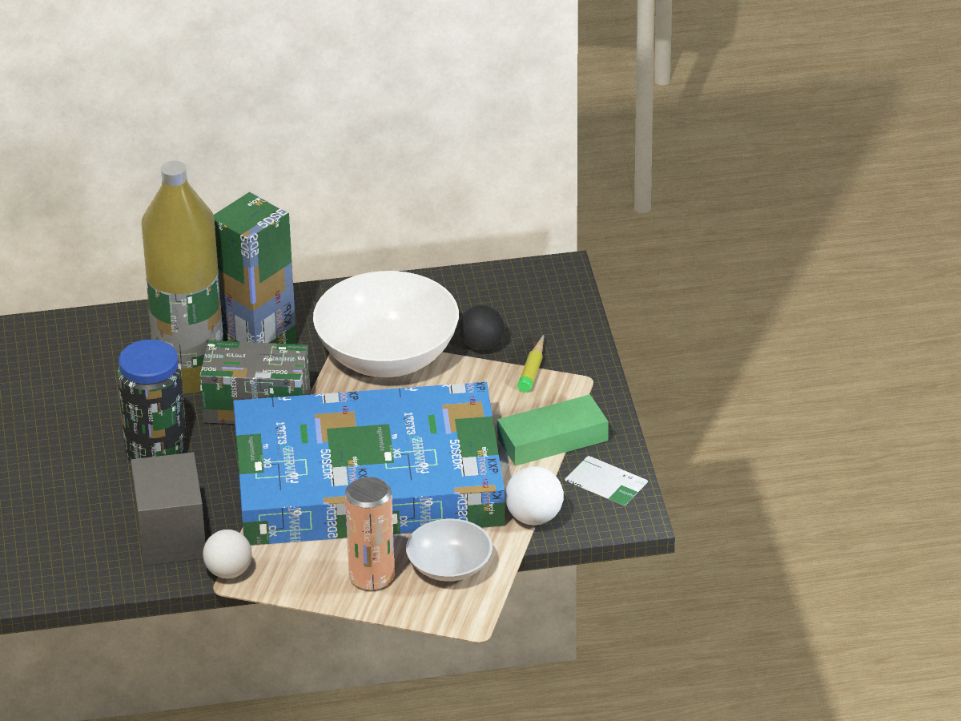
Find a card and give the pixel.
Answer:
(606, 481)

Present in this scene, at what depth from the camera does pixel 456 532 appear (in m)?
4.358

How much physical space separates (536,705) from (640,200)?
119.7 centimetres

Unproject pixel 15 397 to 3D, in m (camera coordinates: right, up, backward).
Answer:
(-0.573, -0.046, -4.591)

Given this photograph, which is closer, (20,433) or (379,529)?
(379,529)

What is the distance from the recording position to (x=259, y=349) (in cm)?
453.6

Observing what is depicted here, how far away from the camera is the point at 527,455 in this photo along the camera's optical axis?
176.02 inches

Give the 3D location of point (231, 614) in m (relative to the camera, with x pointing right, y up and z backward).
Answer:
(-0.353, -0.358, -5.261)

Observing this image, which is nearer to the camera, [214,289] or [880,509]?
[214,289]

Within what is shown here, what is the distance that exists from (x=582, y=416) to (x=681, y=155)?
1961 mm

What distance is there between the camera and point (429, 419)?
14.623 ft

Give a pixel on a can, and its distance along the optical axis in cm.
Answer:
(370, 533), 424.5 cm

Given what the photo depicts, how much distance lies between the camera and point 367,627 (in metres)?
5.321

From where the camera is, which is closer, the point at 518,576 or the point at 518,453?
the point at 518,453

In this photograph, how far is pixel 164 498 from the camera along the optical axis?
169.65 inches

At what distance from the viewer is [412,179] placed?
4840 mm

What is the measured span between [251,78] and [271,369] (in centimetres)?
41.8

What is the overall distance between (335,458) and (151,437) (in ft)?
0.744

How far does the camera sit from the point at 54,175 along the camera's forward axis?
474.5 centimetres
